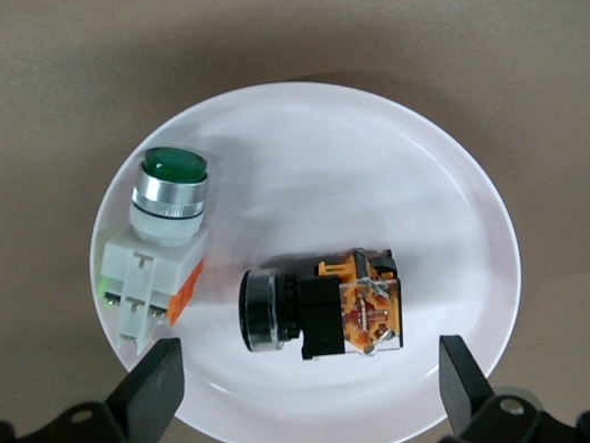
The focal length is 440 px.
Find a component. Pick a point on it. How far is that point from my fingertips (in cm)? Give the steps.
Where the fingertips would meet: pixel (310, 344), depth: about 16.4 cm
Component: pixel (342, 301), depth: about 18.3 cm
Forward = object depth - fingertip depth = 18.3 - 16.4 = 1.9 cm
Right of the fingertips: about 1.2 cm
Down from the fingertips: about -1.1 cm
Distance = sqrt(forward^2 + right^2 + down^2) = sqrt(1.9^2 + 1.2^2 + (-1.1)^2) = 2.5 cm
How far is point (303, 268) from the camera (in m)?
0.21
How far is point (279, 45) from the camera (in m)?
0.17
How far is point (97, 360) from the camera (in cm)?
22.7
